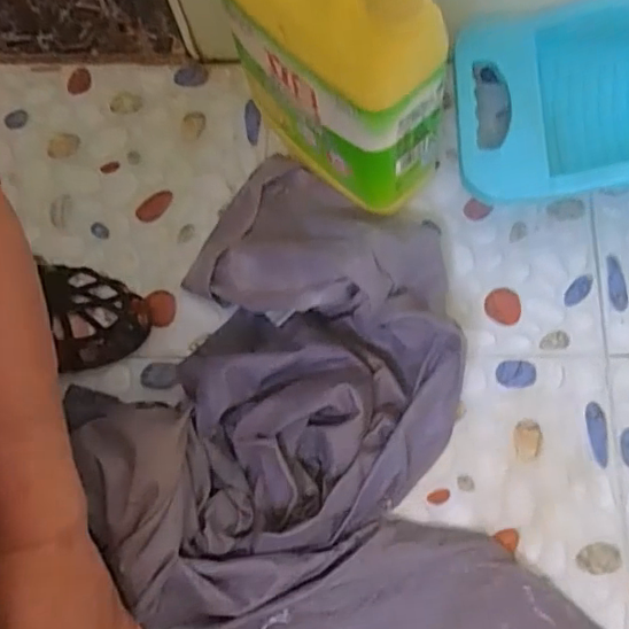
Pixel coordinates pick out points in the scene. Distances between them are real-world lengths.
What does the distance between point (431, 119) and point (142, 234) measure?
0.920ft

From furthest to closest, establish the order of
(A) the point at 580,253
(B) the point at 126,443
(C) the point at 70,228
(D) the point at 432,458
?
(C) the point at 70,228, (A) the point at 580,253, (D) the point at 432,458, (B) the point at 126,443

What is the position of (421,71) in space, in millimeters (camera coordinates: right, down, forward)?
(73, -161, 430)

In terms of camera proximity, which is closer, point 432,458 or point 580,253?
point 432,458

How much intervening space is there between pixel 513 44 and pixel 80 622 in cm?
55.2

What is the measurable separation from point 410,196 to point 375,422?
20.4 centimetres

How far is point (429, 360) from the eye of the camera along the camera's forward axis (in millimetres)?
503

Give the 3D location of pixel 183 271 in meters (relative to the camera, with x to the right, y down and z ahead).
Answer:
(-0.113, -0.037, 0.590)

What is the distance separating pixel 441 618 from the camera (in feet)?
1.536

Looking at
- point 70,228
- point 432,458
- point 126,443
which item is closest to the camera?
point 126,443

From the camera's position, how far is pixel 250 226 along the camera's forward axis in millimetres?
585

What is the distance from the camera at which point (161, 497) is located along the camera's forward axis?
0.439m

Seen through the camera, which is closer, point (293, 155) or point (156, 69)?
point (293, 155)

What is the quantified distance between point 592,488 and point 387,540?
0.555 ft

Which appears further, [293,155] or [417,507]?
[293,155]

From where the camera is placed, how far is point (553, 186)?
512 mm

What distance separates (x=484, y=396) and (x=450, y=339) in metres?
0.070

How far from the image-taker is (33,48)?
0.676m

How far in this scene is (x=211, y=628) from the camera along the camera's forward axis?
0.466 metres

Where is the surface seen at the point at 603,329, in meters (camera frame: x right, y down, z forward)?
(0.250, 0.014, 0.534)

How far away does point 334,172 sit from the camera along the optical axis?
53.9cm

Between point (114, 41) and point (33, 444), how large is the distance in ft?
1.483

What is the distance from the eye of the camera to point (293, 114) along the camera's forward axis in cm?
53.8
